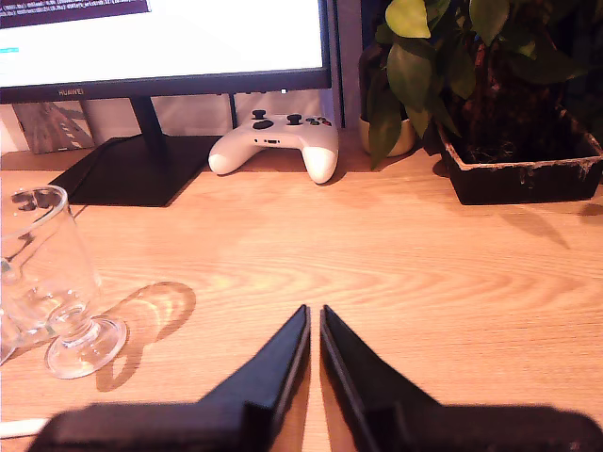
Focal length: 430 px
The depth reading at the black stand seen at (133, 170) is 0.54 metres.
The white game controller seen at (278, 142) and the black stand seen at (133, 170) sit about 0.19 metres from each other.
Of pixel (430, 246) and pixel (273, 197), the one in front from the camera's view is pixel (430, 246).
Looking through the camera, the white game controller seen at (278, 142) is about 0.49 metres away.
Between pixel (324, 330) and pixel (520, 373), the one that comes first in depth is pixel (324, 330).
